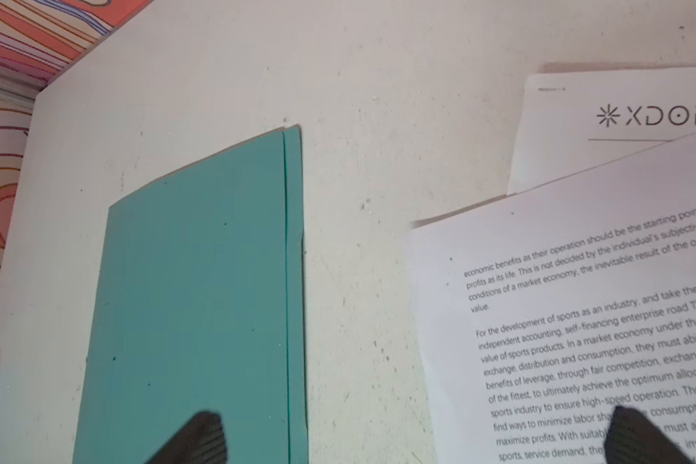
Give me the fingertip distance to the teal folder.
31.3 cm
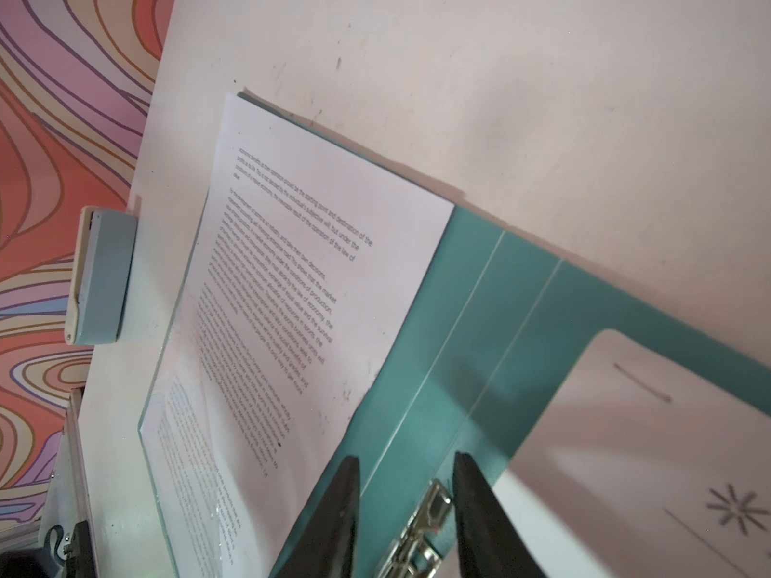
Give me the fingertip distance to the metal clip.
4.9 cm
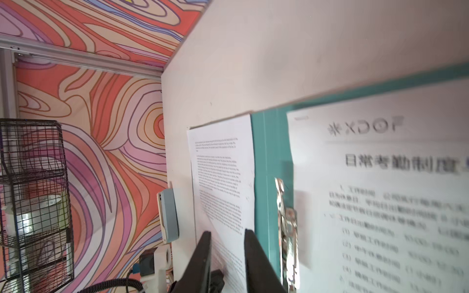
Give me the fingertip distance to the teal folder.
12.5 cm
